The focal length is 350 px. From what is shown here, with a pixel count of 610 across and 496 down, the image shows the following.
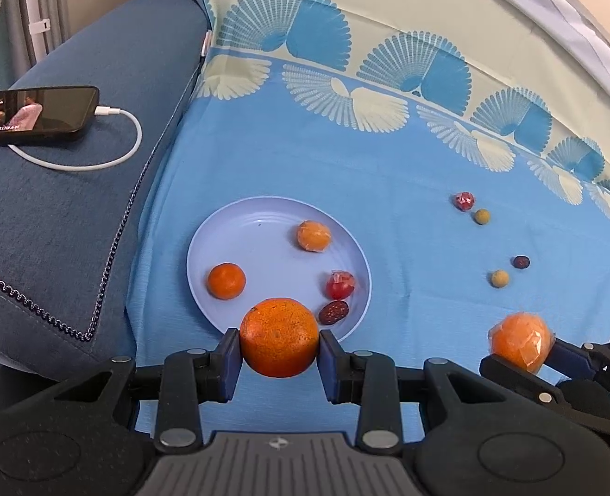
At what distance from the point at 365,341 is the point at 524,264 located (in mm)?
335

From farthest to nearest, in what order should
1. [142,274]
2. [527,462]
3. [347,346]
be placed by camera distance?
1. [347,346]
2. [142,274]
3. [527,462]

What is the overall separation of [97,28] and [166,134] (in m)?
0.203

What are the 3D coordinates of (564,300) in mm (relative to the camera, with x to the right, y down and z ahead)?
(470, 90, 484)

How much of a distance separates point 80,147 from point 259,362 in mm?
240

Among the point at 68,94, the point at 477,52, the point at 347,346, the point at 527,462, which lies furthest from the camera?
the point at 477,52

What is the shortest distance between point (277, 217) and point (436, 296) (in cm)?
22.6

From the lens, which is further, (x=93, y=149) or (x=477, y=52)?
(x=477, y=52)

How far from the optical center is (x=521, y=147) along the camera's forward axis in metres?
0.754

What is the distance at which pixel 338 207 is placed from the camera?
1.541 feet

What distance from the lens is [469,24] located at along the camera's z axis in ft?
1.837

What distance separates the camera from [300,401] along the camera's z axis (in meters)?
0.304

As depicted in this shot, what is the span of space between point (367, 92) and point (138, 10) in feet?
1.559

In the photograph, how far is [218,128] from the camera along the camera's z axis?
0.509 m

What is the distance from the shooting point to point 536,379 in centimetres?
13.8

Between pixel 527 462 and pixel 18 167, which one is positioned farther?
pixel 18 167

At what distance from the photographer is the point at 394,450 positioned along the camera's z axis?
57 mm

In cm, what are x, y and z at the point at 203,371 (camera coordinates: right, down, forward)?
(-3.1, 3.7, 9.6)

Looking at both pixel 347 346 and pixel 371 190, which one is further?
pixel 371 190

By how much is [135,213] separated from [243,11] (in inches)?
17.93

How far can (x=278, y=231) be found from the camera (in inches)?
16.15

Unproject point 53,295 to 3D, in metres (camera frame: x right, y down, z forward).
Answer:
(-0.179, 0.034, 0.197)

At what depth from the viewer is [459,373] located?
88 mm
